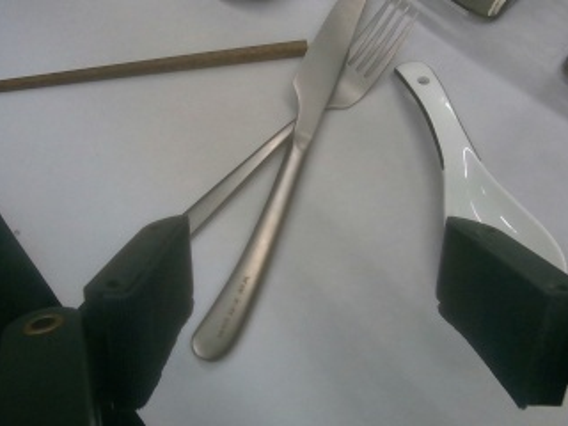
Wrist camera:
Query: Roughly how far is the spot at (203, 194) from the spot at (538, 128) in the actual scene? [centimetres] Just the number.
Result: 17.2
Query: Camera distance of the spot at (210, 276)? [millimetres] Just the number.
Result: 179
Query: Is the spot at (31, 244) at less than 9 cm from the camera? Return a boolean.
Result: False
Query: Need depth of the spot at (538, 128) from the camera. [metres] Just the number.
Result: 0.195
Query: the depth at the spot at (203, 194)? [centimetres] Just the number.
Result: 19.3
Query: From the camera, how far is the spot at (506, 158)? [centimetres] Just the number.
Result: 19.1
